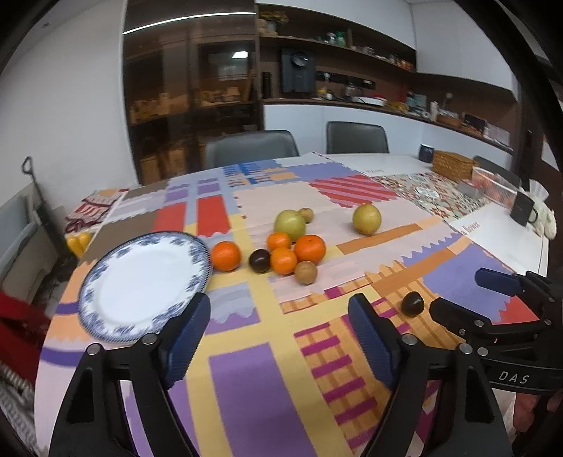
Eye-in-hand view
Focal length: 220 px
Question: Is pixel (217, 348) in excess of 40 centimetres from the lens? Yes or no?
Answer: no

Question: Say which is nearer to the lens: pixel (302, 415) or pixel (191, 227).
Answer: pixel (302, 415)

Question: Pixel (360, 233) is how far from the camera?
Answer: 33.9 centimetres

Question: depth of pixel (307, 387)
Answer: 15.0 centimetres

